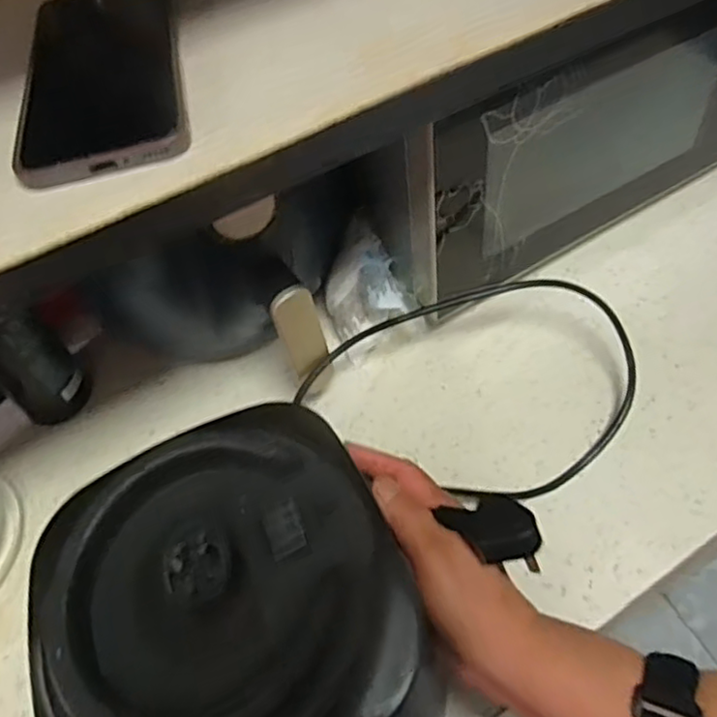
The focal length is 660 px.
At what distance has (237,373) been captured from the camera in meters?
0.63

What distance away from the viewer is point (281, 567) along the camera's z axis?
33.7 cm

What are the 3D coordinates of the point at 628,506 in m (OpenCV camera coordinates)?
(0.206, 0.106, 0.526)

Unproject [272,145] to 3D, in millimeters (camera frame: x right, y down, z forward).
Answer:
(-40, -101, 294)

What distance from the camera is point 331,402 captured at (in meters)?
0.59

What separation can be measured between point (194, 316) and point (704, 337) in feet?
1.49

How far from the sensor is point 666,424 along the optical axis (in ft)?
1.84

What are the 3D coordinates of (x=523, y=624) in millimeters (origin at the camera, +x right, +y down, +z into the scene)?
(81, 124, 351)

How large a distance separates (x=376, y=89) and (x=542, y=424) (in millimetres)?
354

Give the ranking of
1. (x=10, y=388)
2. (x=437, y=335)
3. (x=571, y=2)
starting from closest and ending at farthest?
(x=571, y=2) → (x=10, y=388) → (x=437, y=335)

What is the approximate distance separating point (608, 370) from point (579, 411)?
0.05 m

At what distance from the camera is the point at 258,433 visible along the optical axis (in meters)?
0.37

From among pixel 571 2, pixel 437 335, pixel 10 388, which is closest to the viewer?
pixel 571 2

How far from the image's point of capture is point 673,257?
63.5cm

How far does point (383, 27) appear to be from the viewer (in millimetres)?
332

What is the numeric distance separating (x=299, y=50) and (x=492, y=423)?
0.36 metres

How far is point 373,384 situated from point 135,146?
356 millimetres

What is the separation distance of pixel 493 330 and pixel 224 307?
0.830 ft

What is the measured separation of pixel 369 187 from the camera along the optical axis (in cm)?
58.0

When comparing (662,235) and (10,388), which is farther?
(662,235)

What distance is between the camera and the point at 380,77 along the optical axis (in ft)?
1.02

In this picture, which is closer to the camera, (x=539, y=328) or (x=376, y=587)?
(x=376, y=587)

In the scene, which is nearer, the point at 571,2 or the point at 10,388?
the point at 571,2
